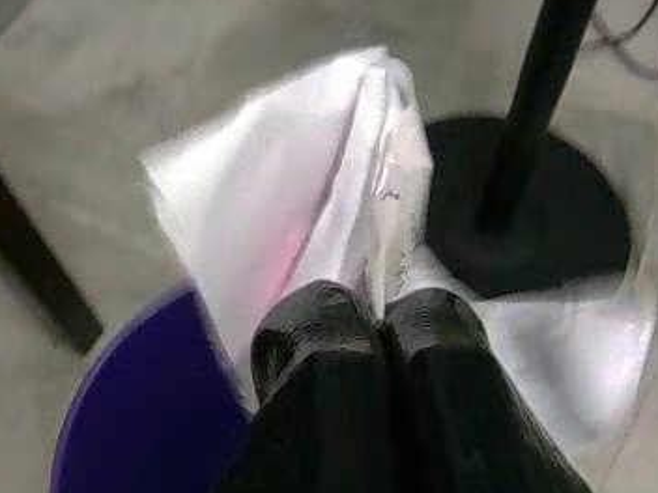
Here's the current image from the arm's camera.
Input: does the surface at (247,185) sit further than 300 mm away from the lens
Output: No
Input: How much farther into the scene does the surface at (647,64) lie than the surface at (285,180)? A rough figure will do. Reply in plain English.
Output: The range offset of the surface at (647,64) beyond the surface at (285,180) is 750 mm.
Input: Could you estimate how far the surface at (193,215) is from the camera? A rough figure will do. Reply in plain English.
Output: The surface at (193,215) sits 130 mm from the camera.
